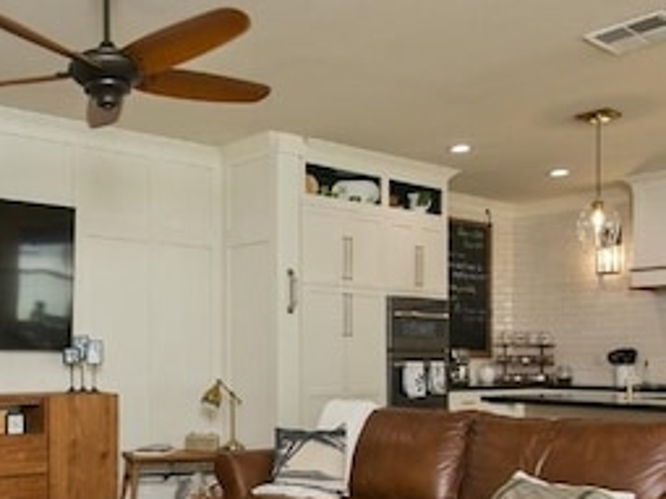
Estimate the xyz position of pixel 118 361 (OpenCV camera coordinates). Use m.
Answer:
(-1.45, 0.76, 5.30)

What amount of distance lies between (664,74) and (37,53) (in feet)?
10.9

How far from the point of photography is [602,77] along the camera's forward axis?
496cm

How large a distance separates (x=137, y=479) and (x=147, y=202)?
1.92m

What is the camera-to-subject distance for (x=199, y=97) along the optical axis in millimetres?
3437

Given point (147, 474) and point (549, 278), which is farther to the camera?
point (549, 278)

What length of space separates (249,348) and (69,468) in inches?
63.4

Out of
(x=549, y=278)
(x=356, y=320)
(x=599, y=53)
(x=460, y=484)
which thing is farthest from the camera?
(x=549, y=278)

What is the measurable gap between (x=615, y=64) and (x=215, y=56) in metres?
2.07

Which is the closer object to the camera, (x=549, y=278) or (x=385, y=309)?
(x=385, y=309)

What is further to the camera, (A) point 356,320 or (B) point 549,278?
(B) point 549,278

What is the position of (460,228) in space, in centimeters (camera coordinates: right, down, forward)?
(114, -15, 820)

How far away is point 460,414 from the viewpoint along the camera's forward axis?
13.1 ft

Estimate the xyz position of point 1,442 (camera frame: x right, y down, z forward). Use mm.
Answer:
(-1907, 1105, 4323)

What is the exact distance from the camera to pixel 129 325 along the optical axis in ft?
17.7

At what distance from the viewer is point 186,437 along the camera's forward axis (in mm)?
5512

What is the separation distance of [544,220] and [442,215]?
183 centimetres

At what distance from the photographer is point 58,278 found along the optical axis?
196 inches

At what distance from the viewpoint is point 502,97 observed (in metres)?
5.22

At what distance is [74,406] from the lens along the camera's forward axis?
4.67m

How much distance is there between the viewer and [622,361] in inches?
299

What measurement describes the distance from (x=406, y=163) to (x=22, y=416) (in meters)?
3.60

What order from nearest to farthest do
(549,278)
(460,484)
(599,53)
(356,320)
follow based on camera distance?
(460,484) < (599,53) < (356,320) < (549,278)
